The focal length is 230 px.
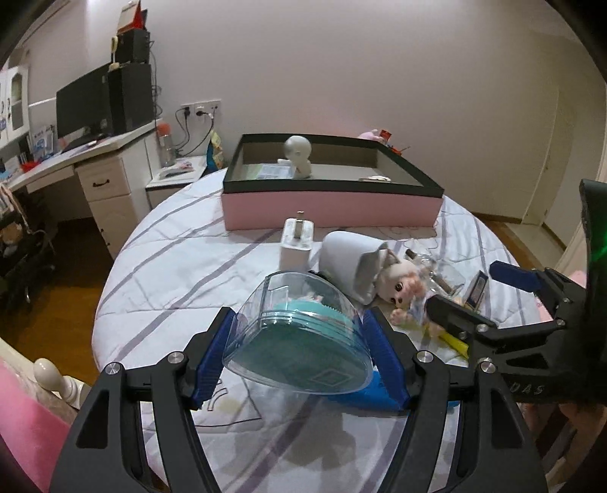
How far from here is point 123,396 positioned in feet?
0.160

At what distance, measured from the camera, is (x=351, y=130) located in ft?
4.278

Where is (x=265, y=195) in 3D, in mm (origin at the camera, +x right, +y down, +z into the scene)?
(-33, -57, 238)

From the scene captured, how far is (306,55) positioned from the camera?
971 mm

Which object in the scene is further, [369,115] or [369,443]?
[369,115]

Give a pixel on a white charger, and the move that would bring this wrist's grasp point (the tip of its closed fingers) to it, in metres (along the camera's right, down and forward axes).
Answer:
(298, 242), offset (0.001, -0.040, 0.044)

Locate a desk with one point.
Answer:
(95,148)

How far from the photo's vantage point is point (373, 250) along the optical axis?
169mm

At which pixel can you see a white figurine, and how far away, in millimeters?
[299,155], 337 millimeters

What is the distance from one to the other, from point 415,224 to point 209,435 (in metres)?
0.317

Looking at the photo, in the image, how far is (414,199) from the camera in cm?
26.2

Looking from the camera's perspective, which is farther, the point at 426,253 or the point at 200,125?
the point at 200,125

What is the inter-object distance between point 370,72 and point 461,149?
3.253ft

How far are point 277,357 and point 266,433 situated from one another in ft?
0.213

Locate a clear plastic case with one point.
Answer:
(303, 334)

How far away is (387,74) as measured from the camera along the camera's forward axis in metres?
1.062

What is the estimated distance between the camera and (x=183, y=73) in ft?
3.030

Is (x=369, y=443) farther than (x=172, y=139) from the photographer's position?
No

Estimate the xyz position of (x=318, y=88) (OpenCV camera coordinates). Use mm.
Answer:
(120, -930, 1114)

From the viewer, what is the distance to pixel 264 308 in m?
0.091

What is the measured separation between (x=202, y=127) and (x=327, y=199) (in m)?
1.264
